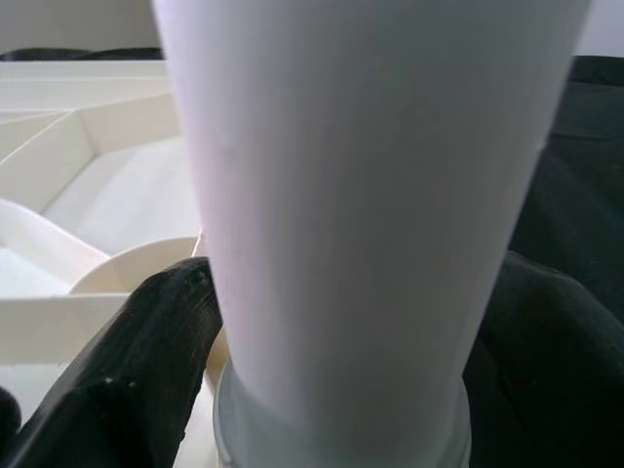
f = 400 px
Query: i need the depth for the spot at pixel (x=456, y=111)
In cm, please. No need to be exact.
Result: 4
Query: camera to the spot at pixel (x=242, y=337) distance pls
In cm, please. No need to be exact.
Result: 6
Query: Depth difference? the spot at pixel (x=108, y=170) vs. the spot at pixel (x=349, y=397). In cm, please. No need to be exact.
Result: 22
Query: Estimate depth: the spot at pixel (x=160, y=369). In cm, please. No need to be exact.
Result: 6
Query: Which is closer to where the photo was taken from, the spot at pixel (x=376, y=25) or the spot at pixel (x=158, y=300)?
Result: spot at pixel (x=376, y=25)
Query: Any idea how far the spot at pixel (x=349, y=397) is from the spot at pixel (x=456, y=111)? In cm, please. No need to be exact.
Result: 4
Query: How far does the spot at pixel (x=376, y=25) sit from the spot at pixel (x=158, y=300)? In cm, please. No need to be exact.
Result: 6
